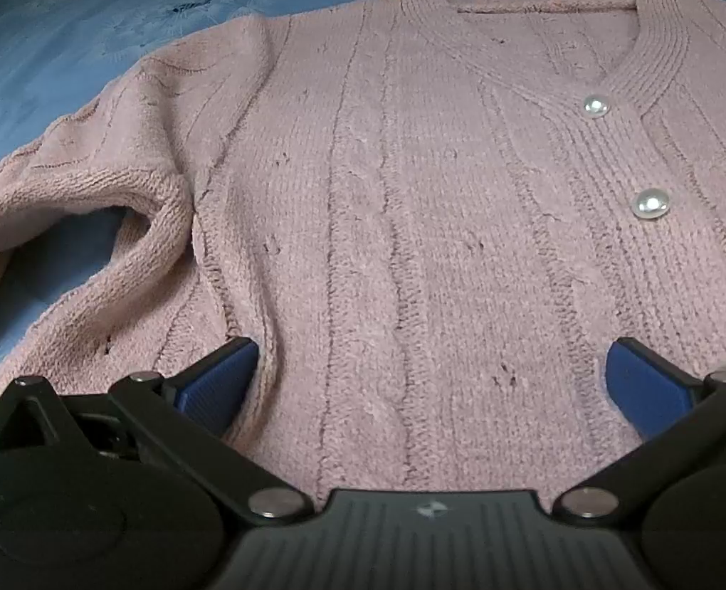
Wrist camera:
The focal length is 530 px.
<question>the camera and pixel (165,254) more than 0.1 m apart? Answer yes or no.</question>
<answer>Yes.</answer>
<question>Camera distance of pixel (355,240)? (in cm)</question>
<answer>~18.2 cm.</answer>
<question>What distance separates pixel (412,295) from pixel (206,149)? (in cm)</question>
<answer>~12.1 cm.</answer>
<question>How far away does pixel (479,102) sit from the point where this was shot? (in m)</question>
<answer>~0.230 m.</answer>
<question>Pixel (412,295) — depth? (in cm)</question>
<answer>~16.4 cm.</answer>
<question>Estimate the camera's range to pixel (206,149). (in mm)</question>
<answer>~223 mm.</answer>
